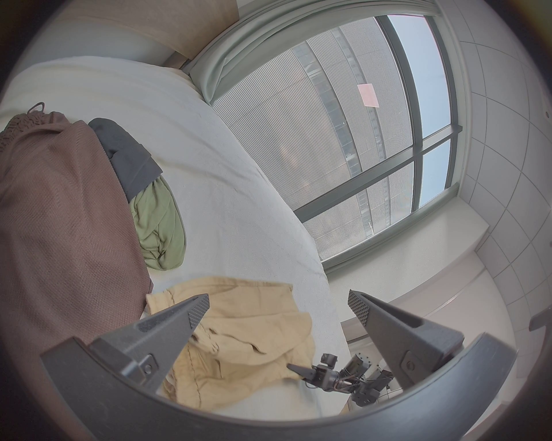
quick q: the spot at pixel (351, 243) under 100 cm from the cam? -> no
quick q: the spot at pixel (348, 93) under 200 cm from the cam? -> yes
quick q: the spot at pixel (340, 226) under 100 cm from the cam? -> no
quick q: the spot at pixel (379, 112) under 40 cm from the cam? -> no
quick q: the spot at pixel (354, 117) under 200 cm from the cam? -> yes
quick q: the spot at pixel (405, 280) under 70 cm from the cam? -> no
